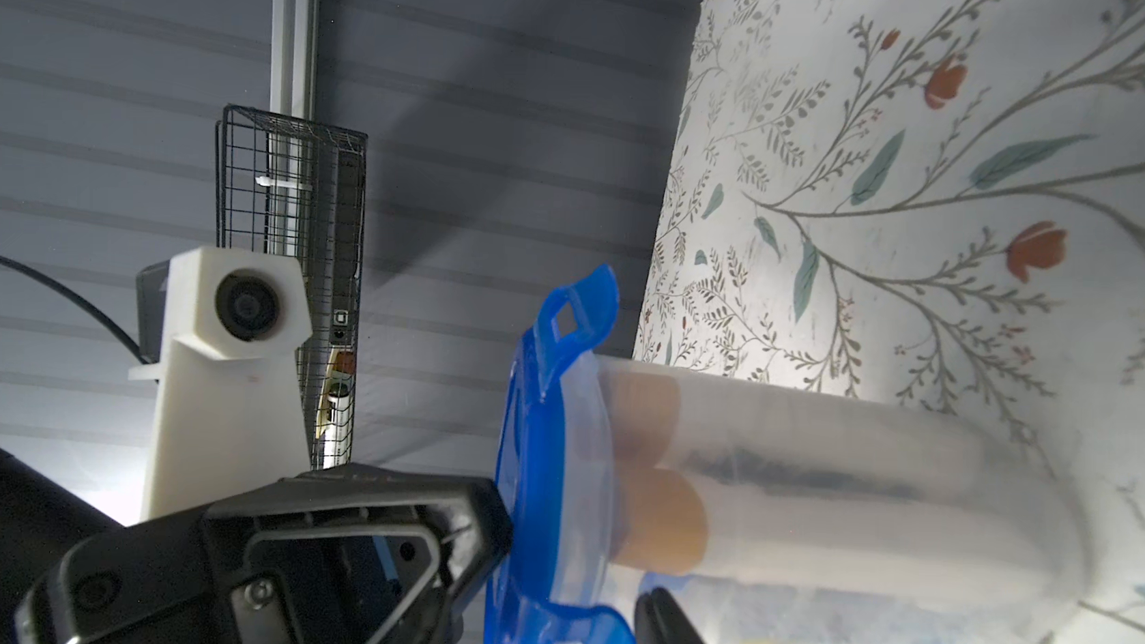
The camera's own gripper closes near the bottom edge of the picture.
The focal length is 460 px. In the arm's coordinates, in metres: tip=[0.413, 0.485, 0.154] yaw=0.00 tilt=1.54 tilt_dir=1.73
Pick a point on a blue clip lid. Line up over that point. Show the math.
Blue clip lid: at (531, 488)
Going straight down, the gripper lands at: (729, 634)
Error right in the image ~ 0.018 m, after correcting for the viewing angle (in raw pixels, the point is left of the landing spot)
Error up in the image ~ 0.014 m
Image right, in the arm's axes = (cos(yaw), sin(yaw)) = (cos(0.00), sin(0.00)) = (1.000, 0.000)
Image up, in the arm's axes = (-sin(yaw), cos(yaw)) = (0.000, 1.000)
Move = error right * image right + error up * image up = 0.018 * (1.000, 0.000) + 0.014 * (0.000, 1.000) = (0.018, 0.014) m
Target = tip + move = (0.413, 0.485) + (0.018, 0.014) = (0.431, 0.499) m
Distance to move = sqrt(0.018**2 + 0.014**2) = 0.023 m
Already lined up (within 0.02 m)? 0.023 >= 0.02, so no
